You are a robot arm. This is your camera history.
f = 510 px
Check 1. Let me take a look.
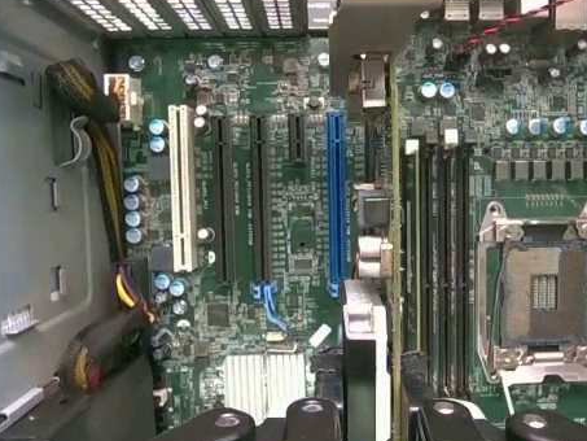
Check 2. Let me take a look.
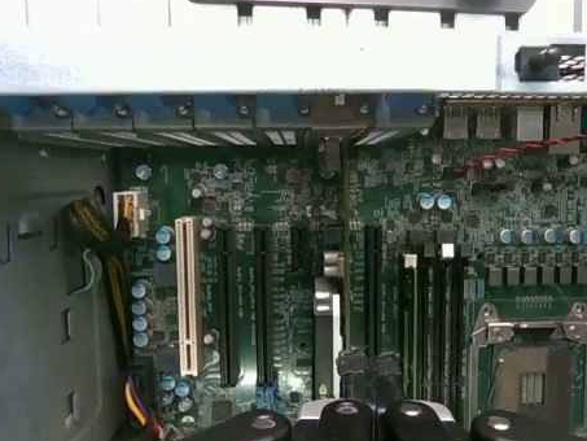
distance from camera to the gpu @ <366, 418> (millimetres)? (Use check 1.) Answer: 127 millimeters
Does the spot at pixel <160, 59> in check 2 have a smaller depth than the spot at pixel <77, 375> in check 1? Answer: Yes
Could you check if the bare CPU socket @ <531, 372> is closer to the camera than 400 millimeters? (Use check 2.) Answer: Yes
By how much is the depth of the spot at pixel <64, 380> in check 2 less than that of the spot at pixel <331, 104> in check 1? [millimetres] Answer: 42 millimeters
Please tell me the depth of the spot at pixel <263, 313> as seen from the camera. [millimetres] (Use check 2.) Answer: 290 millimeters
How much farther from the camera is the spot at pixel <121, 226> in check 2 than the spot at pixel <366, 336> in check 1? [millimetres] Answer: 116 millimeters
